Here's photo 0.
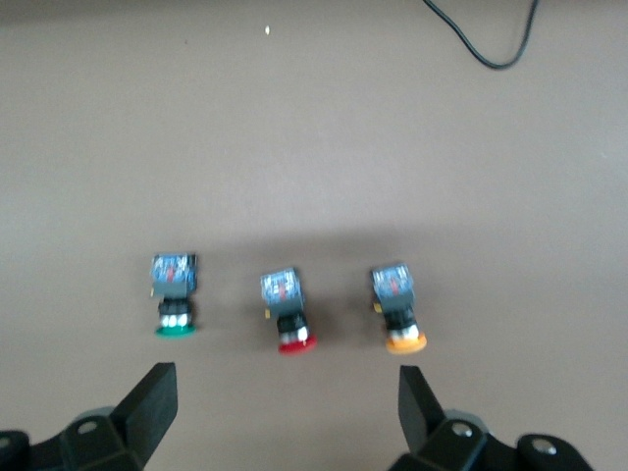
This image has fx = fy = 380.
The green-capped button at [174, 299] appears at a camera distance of 0.36 meters.
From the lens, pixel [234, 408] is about 0.39 meters away.
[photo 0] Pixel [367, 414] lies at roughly 0.39 meters from the camera.
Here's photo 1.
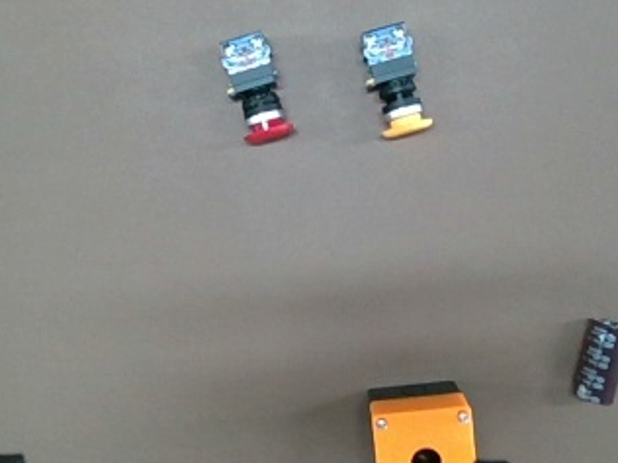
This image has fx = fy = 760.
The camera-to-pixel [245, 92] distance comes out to 0.56 meters.
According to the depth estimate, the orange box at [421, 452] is 0.57 meters from the camera.
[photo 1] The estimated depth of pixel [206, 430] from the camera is 0.62 meters.
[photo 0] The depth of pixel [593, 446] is 0.39 meters.
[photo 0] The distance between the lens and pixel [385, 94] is 0.37 meters.
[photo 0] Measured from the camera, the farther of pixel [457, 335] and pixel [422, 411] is pixel [457, 335].
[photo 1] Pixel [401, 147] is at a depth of 0.59 meters.
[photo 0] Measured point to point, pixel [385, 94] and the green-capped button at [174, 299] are 0.28 meters apart.
